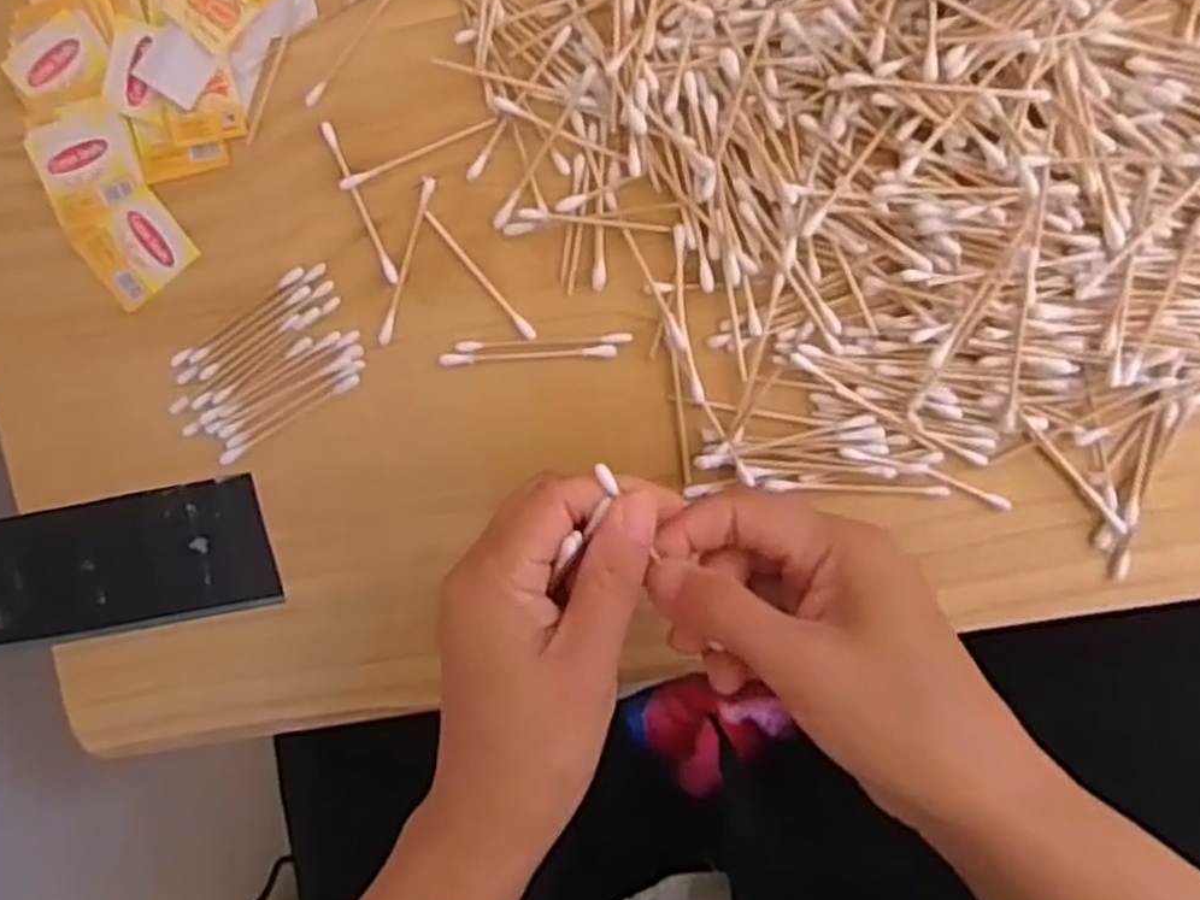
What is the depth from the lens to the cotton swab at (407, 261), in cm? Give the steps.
Edge pixels: (431, 176), (382, 346)
Physical size parallel to the image plane ≈ 7.4 cm
Apparent size = √((431 - 382)² + (346 - 176)²) = 177 px
Focal length ≈ 930 px
Distance = focal length · physical size / apparent size = 930 · 7.4 / 177 = 38.9 cm
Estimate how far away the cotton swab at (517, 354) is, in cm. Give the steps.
Edge pixels: (438, 359), (620, 350)
Physical size parallel to the image plane ≈ 7.5 cm
Apparent size = √((620 - 438)² + (359 - 350)²) = 182 px
Distance = focal length · physical size / apparent size = 930 · 7.5 / 182 = 38.3 cm
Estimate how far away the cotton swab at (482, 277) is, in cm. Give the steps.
Edge pixels: (424, 214), (533, 340)
Physical size parallel to the image plane ≈ 6.9 cm
Apparent size = √((533 - 424)² + (340 - 214)²) = 167 px
Distance = focal length · physical size / apparent size = 930 · 6.9 / 167 = 38.4 cm
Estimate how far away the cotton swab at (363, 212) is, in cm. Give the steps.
Edge pixels: (322, 122), (394, 284)
Physical size parallel to the image plane ≈ 7.4 cm
Apparent size = √((394 - 322)² + (284 - 122)²) = 177 px
Distance = focal length · physical size / apparent size = 930 · 7.4 / 177 = 38.9 cm
